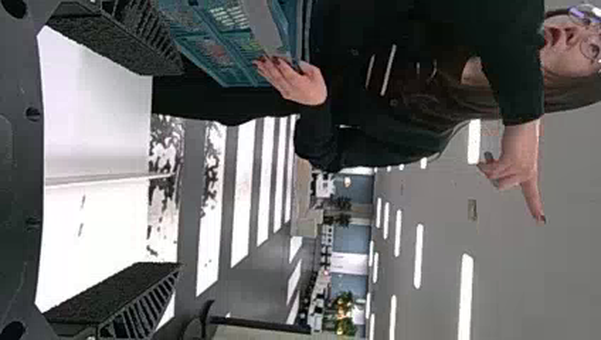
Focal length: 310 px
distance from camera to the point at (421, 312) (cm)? 566.6 centimetres
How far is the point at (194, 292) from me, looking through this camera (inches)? 92.9 inches
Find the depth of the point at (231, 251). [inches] 122.6 inches
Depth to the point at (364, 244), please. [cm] 1411.7 centimetres
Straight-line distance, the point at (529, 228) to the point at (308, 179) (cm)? 481.8 centimetres
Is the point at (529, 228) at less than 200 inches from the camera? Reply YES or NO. YES
